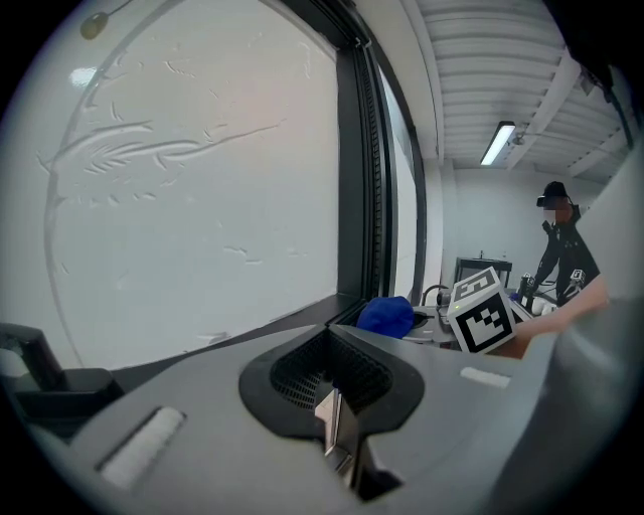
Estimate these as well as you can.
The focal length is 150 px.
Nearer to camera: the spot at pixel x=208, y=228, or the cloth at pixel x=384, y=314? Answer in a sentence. I'd say the spot at pixel x=208, y=228.
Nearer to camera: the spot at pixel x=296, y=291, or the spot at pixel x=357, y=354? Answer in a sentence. I'd say the spot at pixel x=357, y=354.
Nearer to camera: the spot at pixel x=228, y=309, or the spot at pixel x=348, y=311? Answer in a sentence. I'd say the spot at pixel x=228, y=309.
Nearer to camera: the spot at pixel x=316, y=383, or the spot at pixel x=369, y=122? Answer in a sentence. I'd say the spot at pixel x=316, y=383.
